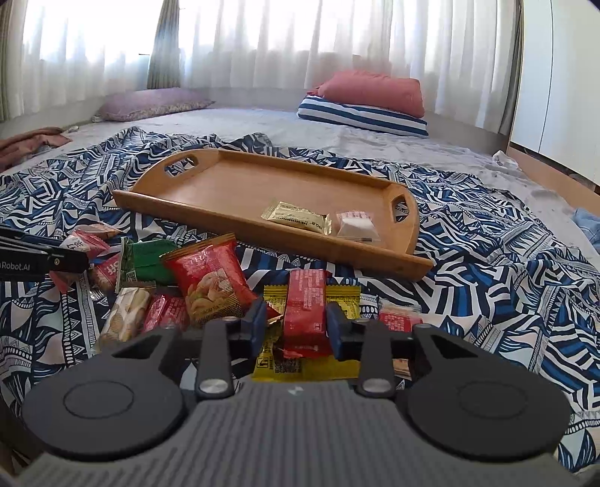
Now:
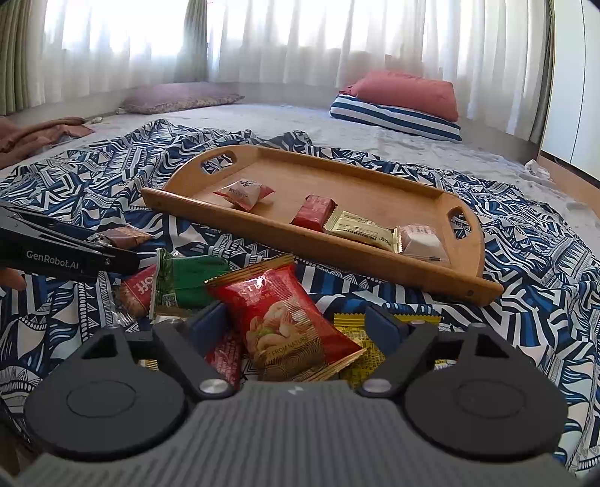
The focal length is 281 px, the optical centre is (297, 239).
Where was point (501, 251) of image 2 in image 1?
[446, 234]
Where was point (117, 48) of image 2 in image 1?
[92, 57]
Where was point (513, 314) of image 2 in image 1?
[445, 287]
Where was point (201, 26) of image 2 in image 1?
[174, 34]
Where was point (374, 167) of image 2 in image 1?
[328, 163]
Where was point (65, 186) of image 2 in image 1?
[46, 192]
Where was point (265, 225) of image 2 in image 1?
[214, 216]
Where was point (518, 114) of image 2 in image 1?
[486, 108]
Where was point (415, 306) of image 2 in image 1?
[340, 279]
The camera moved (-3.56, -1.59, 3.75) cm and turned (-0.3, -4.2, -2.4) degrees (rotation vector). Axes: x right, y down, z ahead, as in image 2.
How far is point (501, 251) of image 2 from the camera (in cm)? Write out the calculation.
In image 1: (446, 234)
Lens distortion: too large to triangulate
Depth ≈ 29.0 cm
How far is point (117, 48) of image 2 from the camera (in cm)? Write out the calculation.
In image 1: (92, 57)
Lens distortion: too large to triangulate
Depth ≈ 100.1 cm
